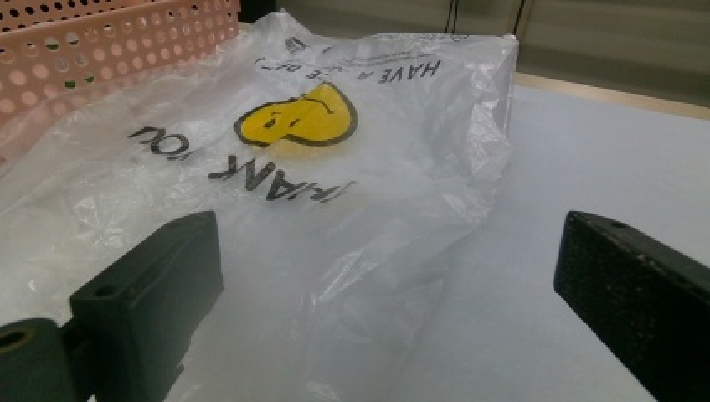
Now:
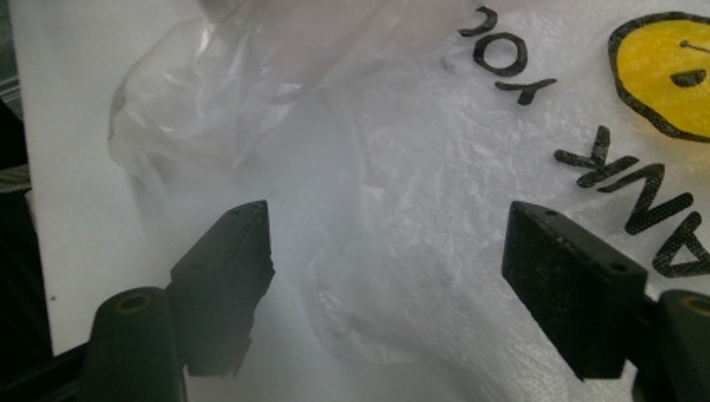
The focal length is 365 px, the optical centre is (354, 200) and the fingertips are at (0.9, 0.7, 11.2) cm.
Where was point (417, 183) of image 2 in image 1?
[116, 219]
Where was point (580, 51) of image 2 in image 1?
[218, 130]
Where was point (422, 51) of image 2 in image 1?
[115, 157]
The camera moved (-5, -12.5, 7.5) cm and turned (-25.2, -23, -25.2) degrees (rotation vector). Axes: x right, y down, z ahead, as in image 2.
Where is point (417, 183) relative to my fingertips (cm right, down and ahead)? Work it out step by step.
Match in image 1: (116, 219)
Lens distortion: small
With the camera's turn undone = (116, 219) rotated by (25.2, 23, 25.2) degrees = (319, -8)
Parallax in y = -8 - 183 = -191 px
Pixels from centre = -8 - 200 = -208 px
Depth = (focal length × move down - pixels from centre × move ahead) / parallax = (365 × (-12.5) - (-208) × 7.5) / (-191) = (-4562.5 - (-1560)) / (-191) = -3002.5 / (-191) = 15.7 cm
Right of the camera = (x - centre x) × depth / focal length = (417 - 354) × 15.7 / 365 = 2.7 cm
Down from the camera = (y - centre y) × depth / focal length = (183 - 200) × 15.7 / 365 = -0.7 cm
Offset = (right, down, depth) - fingertips = (2.7, -0.7, 15.7) - (0.9, 0.7, 11.2) = (1.8, -1.4, 4.5) cm
Between the fingers? no
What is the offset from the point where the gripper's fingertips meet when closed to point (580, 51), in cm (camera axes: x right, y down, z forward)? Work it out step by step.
Match in image 1: (218, 130)
Lens distortion: small
With the camera's turn undone = (218, 130) rotated by (25.2, 23, 25.2) degrees = (445, -84)
Parallax in x = 445 - 580 = -135 px
Pixels from centre = 445 - 354 = 91 px
Depth = (focal length × move right - pixels from centre × move ahead) / parallax = (365 × (-5) - 91 × 7.5) / (-135) = (-1825 - 682.5) / (-135) = -2507.5 / (-135) = 18.6 cm
Right of the camera ≈ 11.7 cm
Down from the camera ≈ -7.7 cm
Offset = (right, down, depth) - fingertips = (11.7, -7.7, 18.6) - (0.9, 0.7, 11.2) = (10.8, -8.4, 7.4) cm
Between the fingers? no
